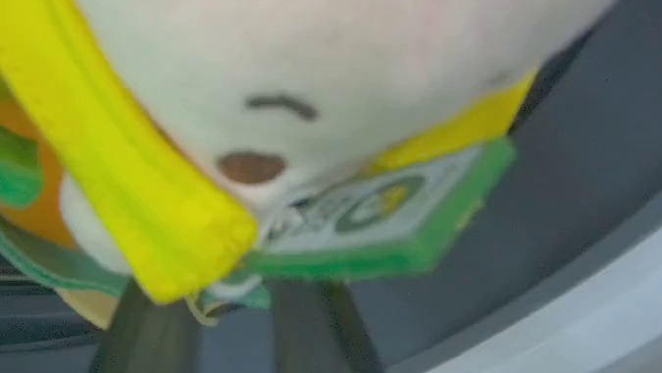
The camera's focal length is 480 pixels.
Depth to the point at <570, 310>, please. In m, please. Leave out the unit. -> 0.246
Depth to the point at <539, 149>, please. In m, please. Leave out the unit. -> 0.198
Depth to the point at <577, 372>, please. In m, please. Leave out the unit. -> 0.270
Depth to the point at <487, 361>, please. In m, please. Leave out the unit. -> 0.268
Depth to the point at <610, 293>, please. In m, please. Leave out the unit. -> 0.245
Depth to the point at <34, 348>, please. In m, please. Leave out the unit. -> 0.193
